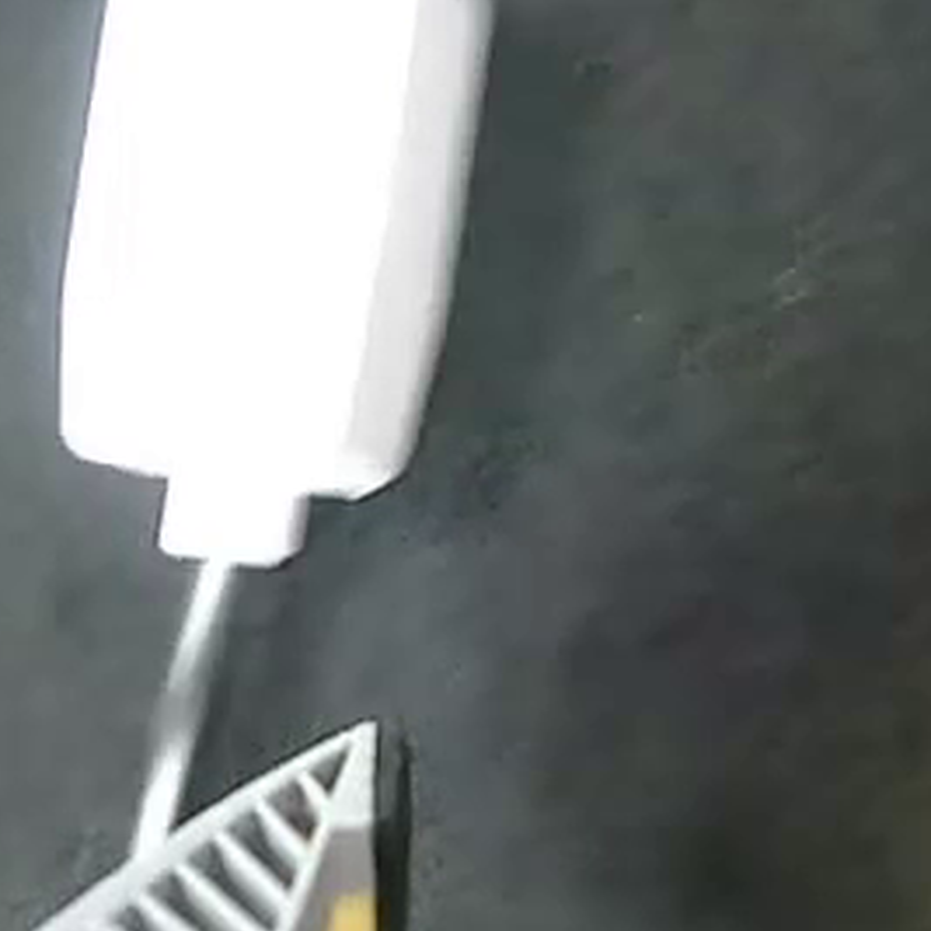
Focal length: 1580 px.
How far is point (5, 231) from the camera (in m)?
0.17
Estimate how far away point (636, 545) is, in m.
0.14
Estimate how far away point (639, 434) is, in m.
0.15
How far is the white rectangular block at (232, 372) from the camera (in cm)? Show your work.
Real size ≈ 3.4 cm
Opposite edges: (61, 347), (423, 401)
Apparent size = √((423 - 61)² + (401 - 347)²) = 366 px
Distance = focal length × real size / apparent size = 1580 × 3.4 / 366 = 14.7 cm
